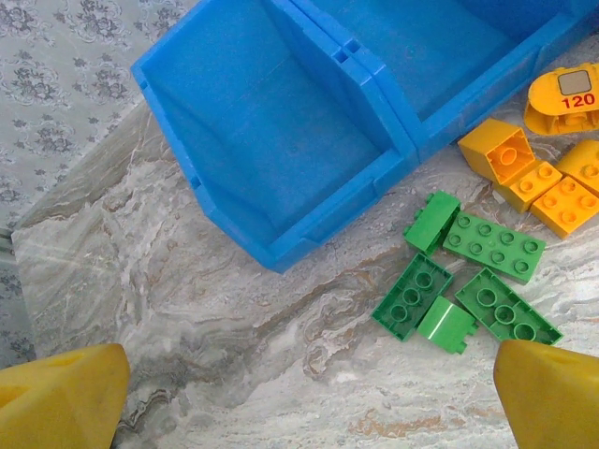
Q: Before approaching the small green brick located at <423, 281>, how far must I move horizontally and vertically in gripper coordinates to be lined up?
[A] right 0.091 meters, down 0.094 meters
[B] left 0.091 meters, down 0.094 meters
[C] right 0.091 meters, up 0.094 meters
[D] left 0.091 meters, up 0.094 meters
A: [A]
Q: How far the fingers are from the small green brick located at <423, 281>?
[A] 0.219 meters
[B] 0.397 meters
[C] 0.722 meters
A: [A]
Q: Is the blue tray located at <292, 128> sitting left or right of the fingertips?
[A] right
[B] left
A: [B]
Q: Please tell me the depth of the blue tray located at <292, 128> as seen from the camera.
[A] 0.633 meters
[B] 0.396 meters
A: [B]
